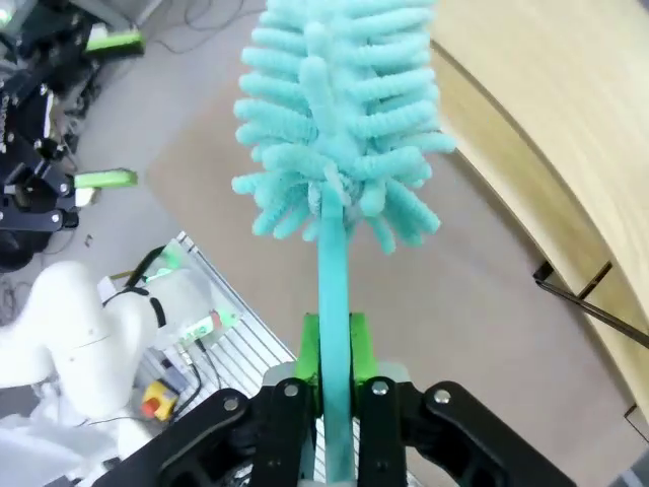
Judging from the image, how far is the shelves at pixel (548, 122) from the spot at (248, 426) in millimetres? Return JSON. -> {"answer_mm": 247}
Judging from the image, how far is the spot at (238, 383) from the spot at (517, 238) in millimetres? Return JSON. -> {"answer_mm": 664}
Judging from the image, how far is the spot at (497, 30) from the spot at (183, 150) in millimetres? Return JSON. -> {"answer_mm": 570}
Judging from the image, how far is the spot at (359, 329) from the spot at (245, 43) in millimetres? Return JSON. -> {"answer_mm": 1636}
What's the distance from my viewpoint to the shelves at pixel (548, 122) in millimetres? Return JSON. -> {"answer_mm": 206}
